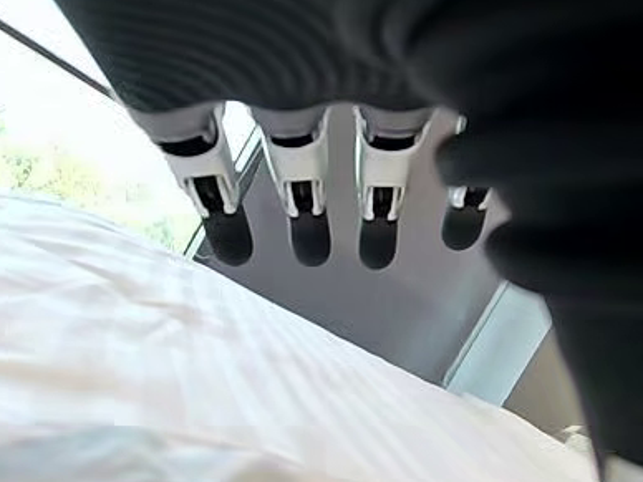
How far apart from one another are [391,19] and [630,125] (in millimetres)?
29

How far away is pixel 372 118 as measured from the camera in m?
0.12

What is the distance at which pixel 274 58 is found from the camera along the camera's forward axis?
83mm

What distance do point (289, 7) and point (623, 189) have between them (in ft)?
0.16

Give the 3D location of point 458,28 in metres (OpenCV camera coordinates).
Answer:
(0.015, -0.023, 0.057)

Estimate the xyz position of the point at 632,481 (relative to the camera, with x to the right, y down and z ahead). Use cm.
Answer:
(4.2, 3.3, 6.3)

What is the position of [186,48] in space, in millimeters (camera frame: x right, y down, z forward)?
(-21, -29, 84)

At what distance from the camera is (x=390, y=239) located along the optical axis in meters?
0.18

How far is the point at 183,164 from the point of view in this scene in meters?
0.13

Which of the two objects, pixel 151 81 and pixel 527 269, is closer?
pixel 527 269

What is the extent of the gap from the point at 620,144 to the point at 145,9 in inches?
2.57

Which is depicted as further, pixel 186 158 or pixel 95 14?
pixel 186 158

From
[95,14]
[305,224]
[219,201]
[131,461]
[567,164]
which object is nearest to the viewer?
[567,164]

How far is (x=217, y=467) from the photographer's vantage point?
23.5 cm

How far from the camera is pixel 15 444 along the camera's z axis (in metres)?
0.19

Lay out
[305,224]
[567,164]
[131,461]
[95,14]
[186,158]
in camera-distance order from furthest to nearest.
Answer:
1. [131,461]
2. [305,224]
3. [186,158]
4. [95,14]
5. [567,164]

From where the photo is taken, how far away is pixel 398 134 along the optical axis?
0.13 m

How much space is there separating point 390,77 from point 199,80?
0.03 m

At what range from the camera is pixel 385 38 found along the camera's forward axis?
0.220 ft

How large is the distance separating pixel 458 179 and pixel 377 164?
0.08 m

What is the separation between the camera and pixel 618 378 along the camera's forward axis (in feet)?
0.20

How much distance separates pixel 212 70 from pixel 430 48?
0.04 metres

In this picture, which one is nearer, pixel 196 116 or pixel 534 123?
pixel 534 123
